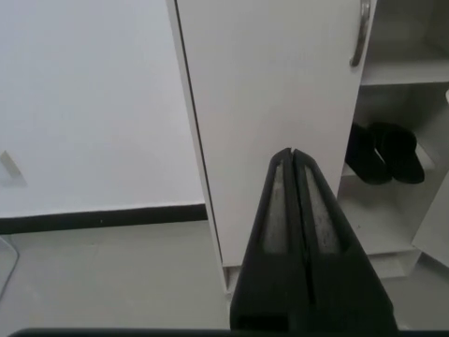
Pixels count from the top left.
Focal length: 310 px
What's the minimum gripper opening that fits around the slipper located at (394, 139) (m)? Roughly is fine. about 0.08 m
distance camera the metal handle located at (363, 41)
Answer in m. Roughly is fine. about 0.36 m
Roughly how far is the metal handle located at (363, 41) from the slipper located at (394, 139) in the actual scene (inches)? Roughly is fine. about 13 in
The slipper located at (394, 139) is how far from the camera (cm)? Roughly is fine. about 63 cm
